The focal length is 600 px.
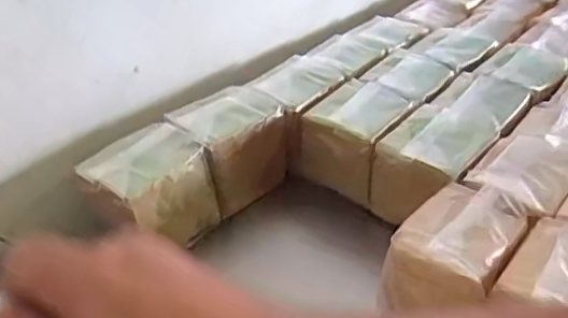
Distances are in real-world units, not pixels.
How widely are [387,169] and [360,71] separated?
0.21 metres

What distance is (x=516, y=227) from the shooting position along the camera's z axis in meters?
0.62

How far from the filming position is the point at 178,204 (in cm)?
71.2

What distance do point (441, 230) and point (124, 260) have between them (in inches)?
17.51

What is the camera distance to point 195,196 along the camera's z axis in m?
0.73

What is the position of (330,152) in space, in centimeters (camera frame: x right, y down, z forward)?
(6.1, -0.9, 78.1)

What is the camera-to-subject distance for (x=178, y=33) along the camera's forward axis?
5.778 feet

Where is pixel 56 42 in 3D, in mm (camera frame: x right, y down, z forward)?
(-269, -138, 709)

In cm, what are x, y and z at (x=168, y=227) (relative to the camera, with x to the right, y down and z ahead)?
(-13.8, 8.1, 71.4)

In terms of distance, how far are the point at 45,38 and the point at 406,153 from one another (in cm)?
44.5

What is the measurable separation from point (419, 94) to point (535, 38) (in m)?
0.32

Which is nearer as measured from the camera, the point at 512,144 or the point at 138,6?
the point at 512,144

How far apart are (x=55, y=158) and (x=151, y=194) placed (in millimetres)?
163

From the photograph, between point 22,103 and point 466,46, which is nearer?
point 22,103

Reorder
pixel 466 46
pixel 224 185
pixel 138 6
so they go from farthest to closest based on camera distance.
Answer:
pixel 138 6 → pixel 466 46 → pixel 224 185

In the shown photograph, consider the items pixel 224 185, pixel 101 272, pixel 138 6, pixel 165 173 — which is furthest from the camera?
pixel 138 6

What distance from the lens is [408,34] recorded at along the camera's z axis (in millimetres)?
1018

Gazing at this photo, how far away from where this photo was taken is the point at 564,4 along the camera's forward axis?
44.34 inches

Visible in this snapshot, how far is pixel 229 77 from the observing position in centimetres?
88.8

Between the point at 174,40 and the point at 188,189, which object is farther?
the point at 174,40

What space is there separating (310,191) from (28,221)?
1.194 feet

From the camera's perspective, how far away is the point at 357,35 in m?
0.99

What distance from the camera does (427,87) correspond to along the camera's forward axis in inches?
34.10
